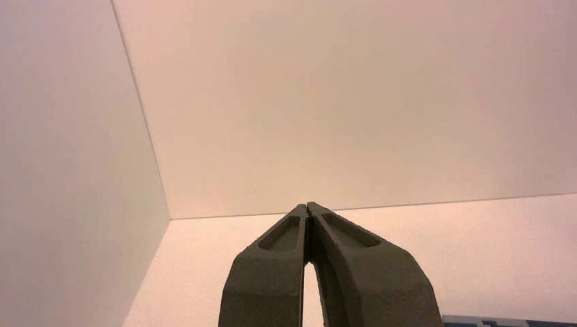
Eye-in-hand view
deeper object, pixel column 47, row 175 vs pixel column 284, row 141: pixel column 284, row 141
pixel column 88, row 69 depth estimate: 42 centimeters
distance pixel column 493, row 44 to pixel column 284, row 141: 42 centimeters
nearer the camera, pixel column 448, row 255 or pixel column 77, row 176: pixel column 77, row 176
